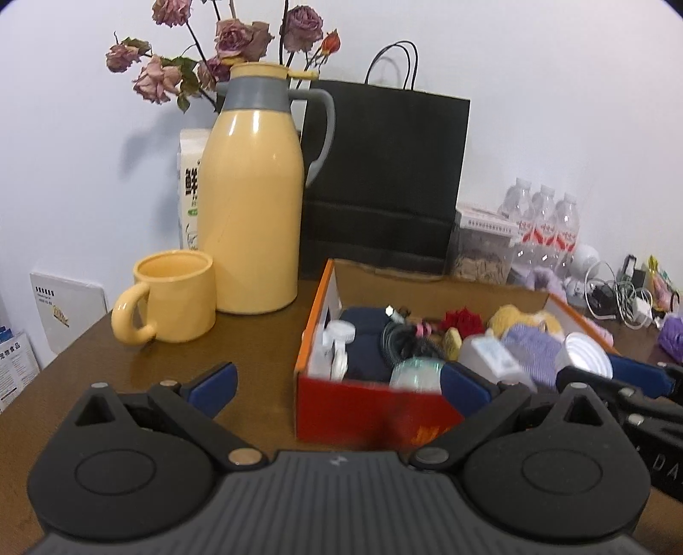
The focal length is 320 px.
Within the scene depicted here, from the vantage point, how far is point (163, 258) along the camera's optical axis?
348 millimetres

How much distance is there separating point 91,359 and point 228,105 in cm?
32.7

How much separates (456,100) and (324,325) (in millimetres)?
382

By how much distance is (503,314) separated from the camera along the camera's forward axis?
357 millimetres

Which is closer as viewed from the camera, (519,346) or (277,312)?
(519,346)

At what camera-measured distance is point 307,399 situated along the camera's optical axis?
19.9 centimetres

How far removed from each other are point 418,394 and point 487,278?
1.203 feet

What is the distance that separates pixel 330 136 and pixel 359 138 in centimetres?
11.4

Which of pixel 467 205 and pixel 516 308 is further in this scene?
pixel 467 205

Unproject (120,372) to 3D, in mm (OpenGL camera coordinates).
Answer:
(-218, -87, -253)

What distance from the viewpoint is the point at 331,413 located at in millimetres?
203

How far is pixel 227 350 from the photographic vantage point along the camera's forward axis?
31.8cm

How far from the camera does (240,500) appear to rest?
4.4cm

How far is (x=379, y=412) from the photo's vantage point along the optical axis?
19.8 cm

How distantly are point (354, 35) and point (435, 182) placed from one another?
1.086 feet

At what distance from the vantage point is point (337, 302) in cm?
39.4

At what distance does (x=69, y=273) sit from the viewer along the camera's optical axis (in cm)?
69.3

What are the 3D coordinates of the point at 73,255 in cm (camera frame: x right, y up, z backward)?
(-75.7, 8.4, -67.0)

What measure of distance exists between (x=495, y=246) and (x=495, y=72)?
35.6cm

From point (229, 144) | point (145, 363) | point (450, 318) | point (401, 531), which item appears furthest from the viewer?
point (450, 318)

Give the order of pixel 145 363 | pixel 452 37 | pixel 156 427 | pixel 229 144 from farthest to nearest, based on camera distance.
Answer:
pixel 452 37
pixel 229 144
pixel 145 363
pixel 156 427

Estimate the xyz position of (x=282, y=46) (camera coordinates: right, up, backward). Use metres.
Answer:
(-0.078, 0.327, -0.342)

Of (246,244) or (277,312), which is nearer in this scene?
(246,244)
